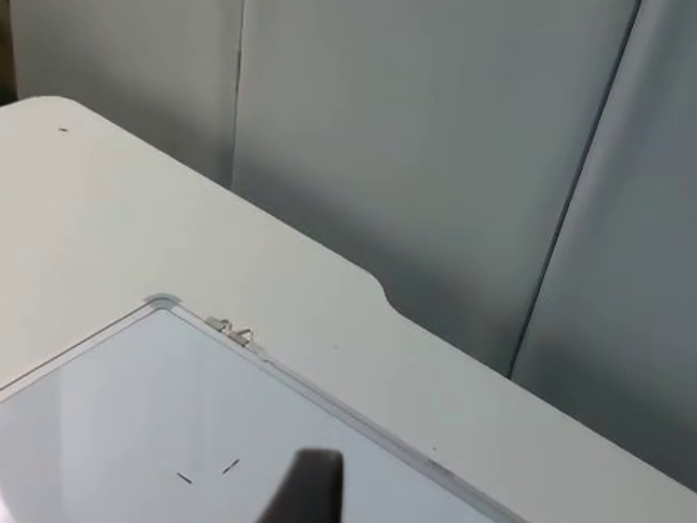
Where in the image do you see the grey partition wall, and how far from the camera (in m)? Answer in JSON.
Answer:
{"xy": [488, 114], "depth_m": 0.777}

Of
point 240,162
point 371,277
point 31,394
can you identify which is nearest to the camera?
point 31,394

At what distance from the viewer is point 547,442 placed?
2.425ft

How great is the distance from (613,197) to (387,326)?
9.15 inches

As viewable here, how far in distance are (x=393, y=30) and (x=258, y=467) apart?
1.308ft

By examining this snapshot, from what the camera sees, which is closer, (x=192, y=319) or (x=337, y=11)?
(x=192, y=319)

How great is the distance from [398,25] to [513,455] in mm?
383

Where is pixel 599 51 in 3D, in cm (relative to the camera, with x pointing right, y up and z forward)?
(19.1, 16.0, 68.7)

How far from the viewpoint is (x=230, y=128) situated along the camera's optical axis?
1004 mm

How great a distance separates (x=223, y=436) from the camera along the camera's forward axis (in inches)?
26.85

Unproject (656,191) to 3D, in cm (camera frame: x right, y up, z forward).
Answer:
(24.0, 5.4, 70.5)

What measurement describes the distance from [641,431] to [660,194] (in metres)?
0.231

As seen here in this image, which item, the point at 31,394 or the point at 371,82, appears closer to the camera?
the point at 31,394

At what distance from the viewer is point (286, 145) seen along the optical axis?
3.147 feet

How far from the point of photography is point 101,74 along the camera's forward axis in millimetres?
1110

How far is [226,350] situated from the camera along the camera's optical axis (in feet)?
2.500

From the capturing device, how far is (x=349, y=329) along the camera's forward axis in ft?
2.678

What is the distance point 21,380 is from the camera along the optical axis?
0.702 metres
